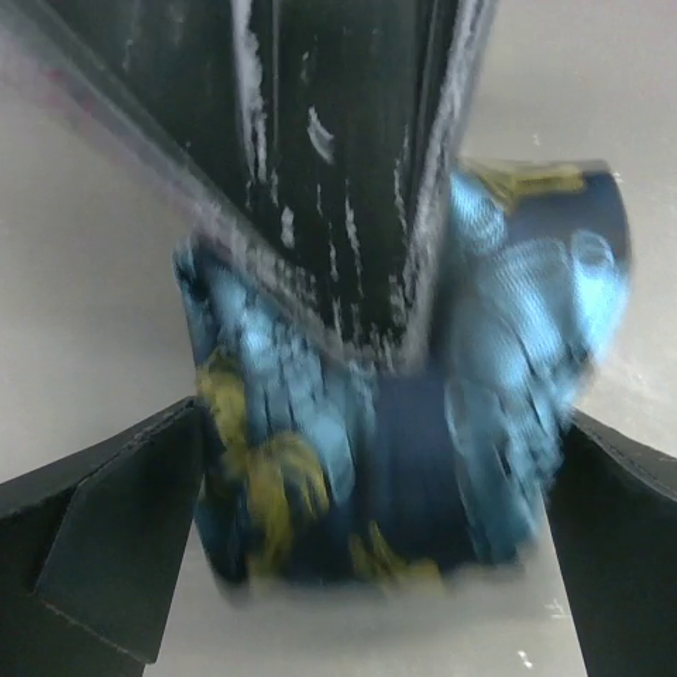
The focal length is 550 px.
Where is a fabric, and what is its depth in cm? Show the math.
Position in the image: (351, 473)
Edge pixels: (200, 394), (590, 361)
Size in pixels = sqrt((590 - 200)^2 + (394 - 361)^2) = 391 px
Actual size: about 6.6 cm
Depth = focal length * actual size / size in pixels = 550 * 6.6 / 391 = 9.3 cm
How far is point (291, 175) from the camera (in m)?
0.069
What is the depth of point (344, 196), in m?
0.071
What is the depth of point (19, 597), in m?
0.071
